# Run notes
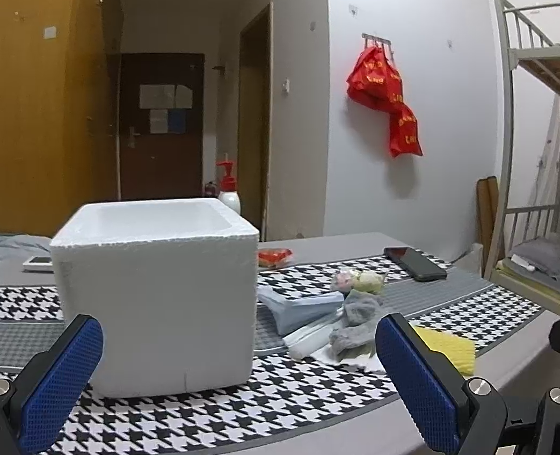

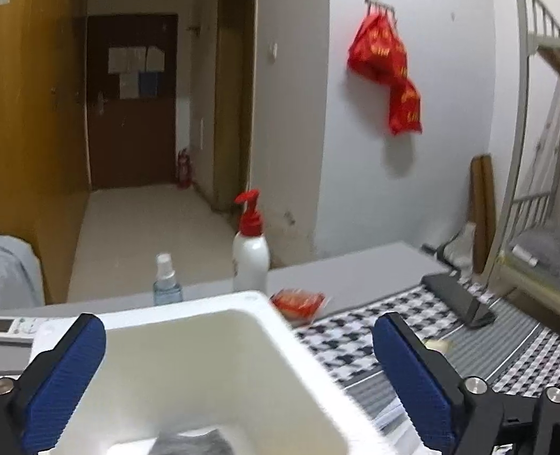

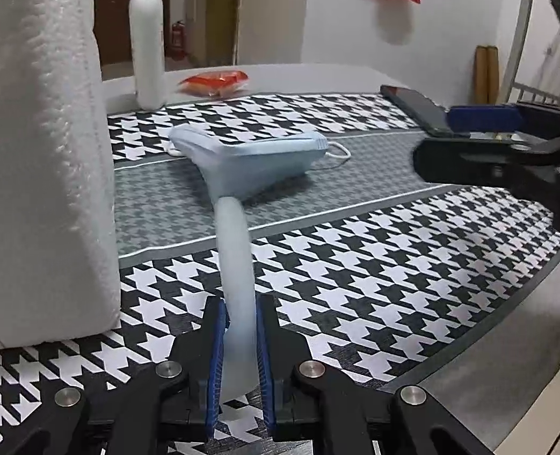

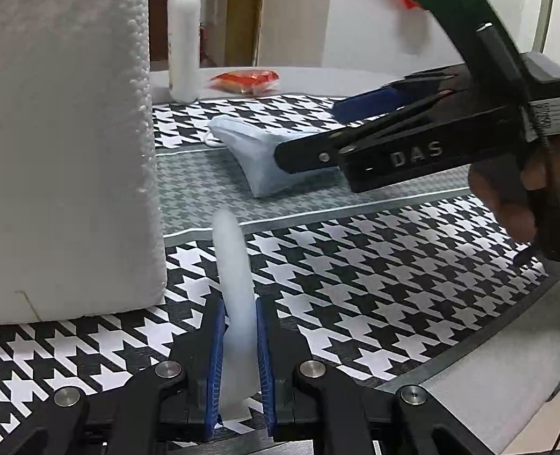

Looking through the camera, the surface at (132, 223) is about 0.125m away.
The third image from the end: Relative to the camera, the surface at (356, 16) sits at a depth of 1.288m.
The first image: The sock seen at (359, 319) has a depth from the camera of 0.407m.
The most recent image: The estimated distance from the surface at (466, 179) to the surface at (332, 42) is 1.241m.
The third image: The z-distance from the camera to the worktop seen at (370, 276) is 0.202m.
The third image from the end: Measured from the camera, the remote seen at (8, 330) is 0.334m away.
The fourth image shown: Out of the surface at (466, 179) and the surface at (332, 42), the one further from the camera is the surface at (332, 42).
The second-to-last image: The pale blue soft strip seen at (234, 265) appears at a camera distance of 0.133m.
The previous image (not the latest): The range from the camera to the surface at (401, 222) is 0.247m.
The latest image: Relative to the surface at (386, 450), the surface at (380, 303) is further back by 0.117m.
